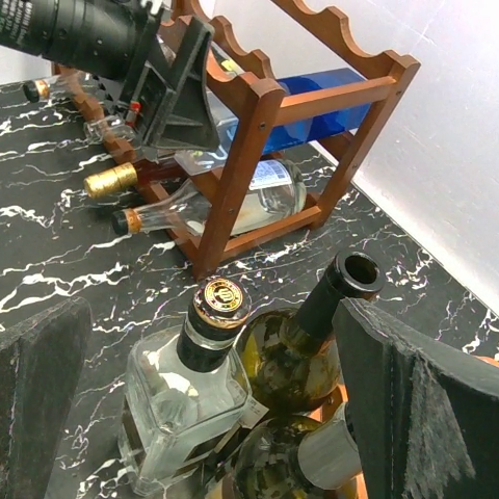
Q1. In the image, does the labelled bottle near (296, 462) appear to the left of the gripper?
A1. no

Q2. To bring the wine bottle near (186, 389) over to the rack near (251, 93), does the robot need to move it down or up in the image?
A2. up

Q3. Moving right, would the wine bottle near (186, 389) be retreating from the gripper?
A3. no

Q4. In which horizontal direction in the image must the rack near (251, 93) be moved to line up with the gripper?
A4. left

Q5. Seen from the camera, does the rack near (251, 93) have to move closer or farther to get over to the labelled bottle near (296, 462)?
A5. closer

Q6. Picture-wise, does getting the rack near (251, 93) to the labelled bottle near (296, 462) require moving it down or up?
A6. down

